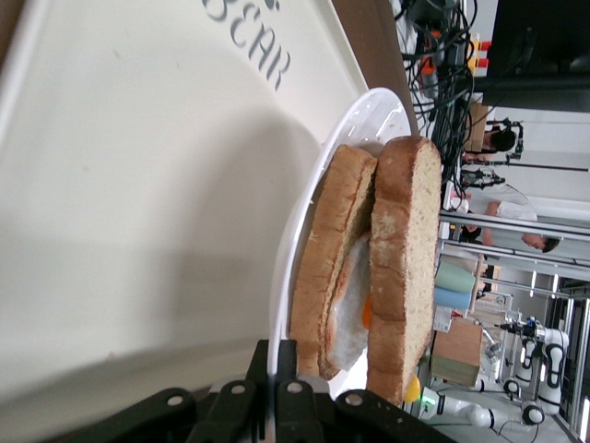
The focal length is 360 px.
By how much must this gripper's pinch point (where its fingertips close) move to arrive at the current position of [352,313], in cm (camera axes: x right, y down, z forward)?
(3.8, -1.8, 1.8)

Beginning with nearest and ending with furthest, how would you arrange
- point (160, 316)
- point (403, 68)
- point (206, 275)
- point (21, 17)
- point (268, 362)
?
point (21, 17)
point (268, 362)
point (160, 316)
point (206, 275)
point (403, 68)

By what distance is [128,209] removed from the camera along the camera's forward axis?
0.136m

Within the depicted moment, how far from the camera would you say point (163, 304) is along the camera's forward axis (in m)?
0.160

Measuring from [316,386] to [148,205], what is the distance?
0.315ft

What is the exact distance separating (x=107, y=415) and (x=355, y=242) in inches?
5.04

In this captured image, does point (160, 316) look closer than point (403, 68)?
Yes

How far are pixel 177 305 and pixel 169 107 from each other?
0.291 ft

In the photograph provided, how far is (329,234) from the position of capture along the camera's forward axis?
0.164 m

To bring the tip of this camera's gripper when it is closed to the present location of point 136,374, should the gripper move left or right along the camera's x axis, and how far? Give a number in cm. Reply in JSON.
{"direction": "left", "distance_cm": 5.8}

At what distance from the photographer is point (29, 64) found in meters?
0.100

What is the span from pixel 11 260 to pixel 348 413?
10.7 centimetres

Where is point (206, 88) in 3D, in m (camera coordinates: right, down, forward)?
(-0.042, -0.063, 0.164)

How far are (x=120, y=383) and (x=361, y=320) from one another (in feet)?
0.380

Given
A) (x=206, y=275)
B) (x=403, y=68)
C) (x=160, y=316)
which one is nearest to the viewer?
(x=160, y=316)

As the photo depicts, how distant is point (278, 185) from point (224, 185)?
57mm

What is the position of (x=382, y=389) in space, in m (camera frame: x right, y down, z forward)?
(0.040, 0.078, 0.170)

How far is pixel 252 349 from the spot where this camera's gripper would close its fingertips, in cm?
7.8

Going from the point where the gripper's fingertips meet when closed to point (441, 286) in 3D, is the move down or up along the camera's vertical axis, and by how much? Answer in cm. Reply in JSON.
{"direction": "down", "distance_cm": 12.2}

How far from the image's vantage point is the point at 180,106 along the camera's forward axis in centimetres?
15.1

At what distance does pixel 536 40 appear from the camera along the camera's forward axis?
786mm

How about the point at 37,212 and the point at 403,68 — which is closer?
the point at 37,212

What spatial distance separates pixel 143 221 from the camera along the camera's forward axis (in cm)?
14.3

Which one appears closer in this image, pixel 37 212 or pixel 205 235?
pixel 37 212

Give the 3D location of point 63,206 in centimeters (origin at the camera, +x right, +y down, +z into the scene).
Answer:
(-7.5, -0.6, 11.4)

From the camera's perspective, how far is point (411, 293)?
0.574 ft

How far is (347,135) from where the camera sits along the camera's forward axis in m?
0.178
